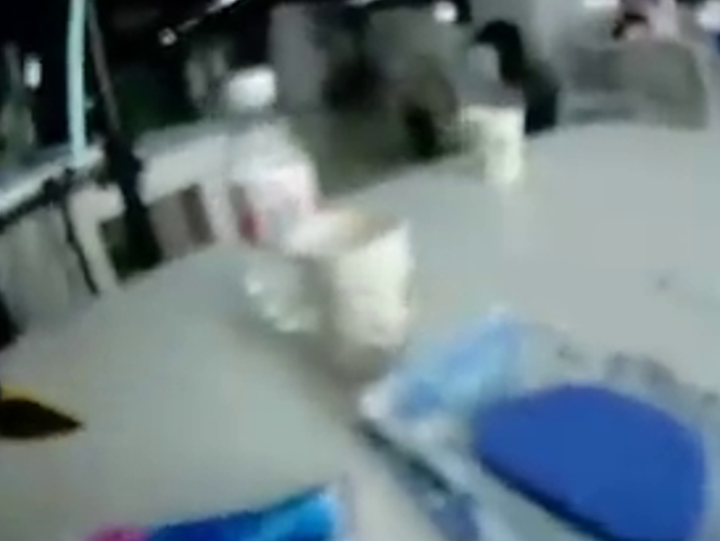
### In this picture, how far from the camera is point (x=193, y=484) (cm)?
25.8 cm

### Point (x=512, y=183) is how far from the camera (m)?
0.635 m

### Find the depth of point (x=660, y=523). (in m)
0.163 m

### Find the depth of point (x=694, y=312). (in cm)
30.8 cm

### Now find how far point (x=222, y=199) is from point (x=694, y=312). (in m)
1.788 m

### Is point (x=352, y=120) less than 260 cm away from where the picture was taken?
no

